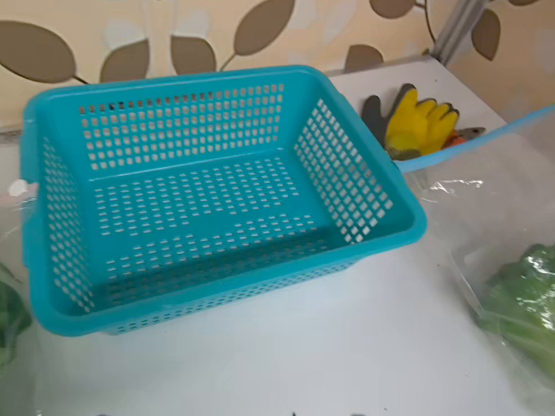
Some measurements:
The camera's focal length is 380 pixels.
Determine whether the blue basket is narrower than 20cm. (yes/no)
no
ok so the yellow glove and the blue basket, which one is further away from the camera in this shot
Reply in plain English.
Of the yellow glove and the blue basket, the more remote from the camera is the yellow glove.
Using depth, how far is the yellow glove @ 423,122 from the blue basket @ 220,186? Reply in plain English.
The distance from the yellow glove @ 423,122 to the blue basket @ 220,186 is 32.9cm.
